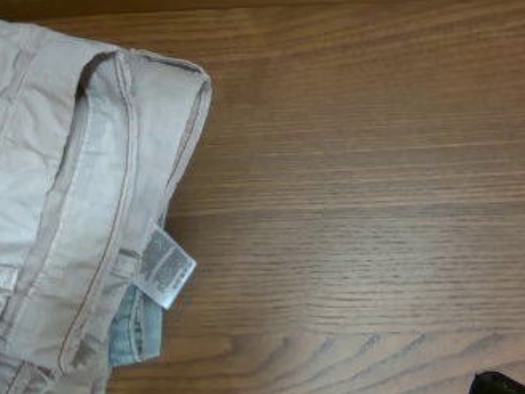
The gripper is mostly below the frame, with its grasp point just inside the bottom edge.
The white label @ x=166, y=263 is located 235 mm from the end effector's fingertips.
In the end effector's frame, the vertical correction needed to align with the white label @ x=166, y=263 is 104 mm down.
